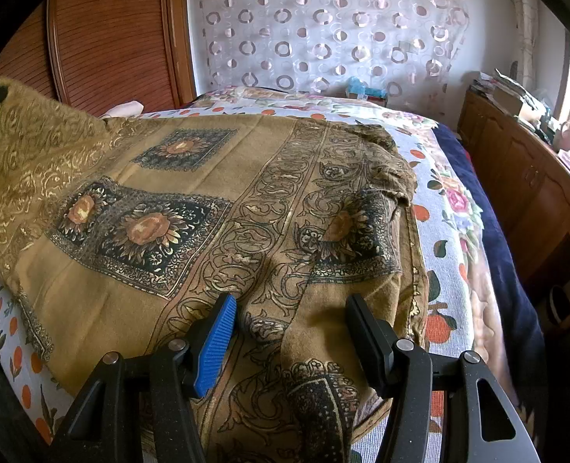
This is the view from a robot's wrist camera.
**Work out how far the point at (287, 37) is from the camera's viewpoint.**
Close to 1.412 m.

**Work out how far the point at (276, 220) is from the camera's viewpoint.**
Close to 0.151 m.

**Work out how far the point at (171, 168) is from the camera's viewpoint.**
Close to 0.207 m.

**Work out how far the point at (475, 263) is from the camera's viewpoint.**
Close to 0.434 m.

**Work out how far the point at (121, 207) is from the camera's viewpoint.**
Close to 0.168 m.

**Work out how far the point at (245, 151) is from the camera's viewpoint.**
Close to 0.216 m.

